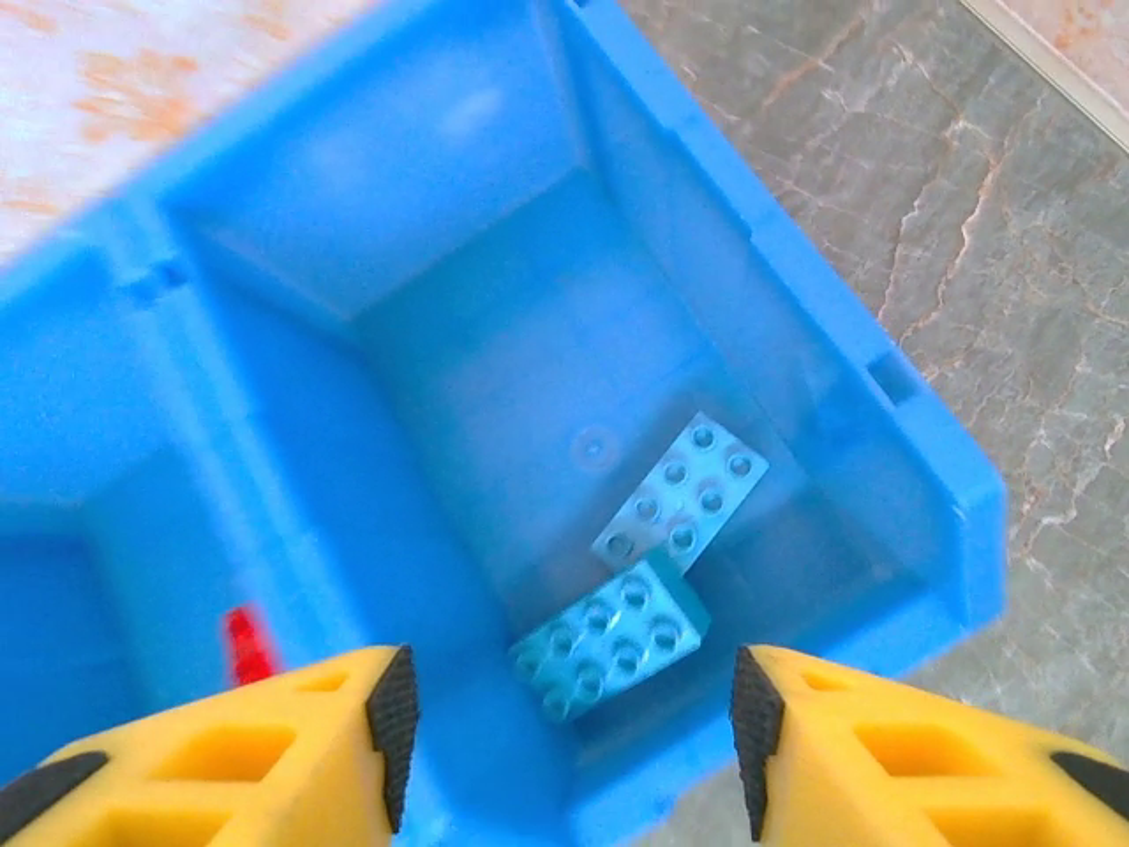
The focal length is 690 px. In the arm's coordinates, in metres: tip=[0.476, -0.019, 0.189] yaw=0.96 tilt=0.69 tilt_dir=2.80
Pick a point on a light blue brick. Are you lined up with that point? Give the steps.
Light blue brick: at (644, 618)
Spot straight below the gripper: (662, 612)
Gap right in the picture ≈ -0.005 m
Gap up in the picture ≈ -0.003 m
Picture right, in the arm's axes = (cos(yaw), sin(yaw)) = (cos(0.96), sin(0.96)) = (0.574, 0.819)
Picture up, in the arm's axes = (-sin(yaw), cos(yaw)) = (-0.819, 0.574)
Move = gap right × picture right + gap up × picture up = -0.005 × (0.574, 0.819) + (-0.003) × (-0.819, 0.574) = (0.000, -0.006) m
New position = tip + move = (0.476, -0.019) + (0.000, -0.006) = (0.476, -0.025) m
Distance to move = √(0.000² + (-0.006)²) = 0.006 m
Lined up (within 0.02 m)? 0.006 < 0.02, so yes
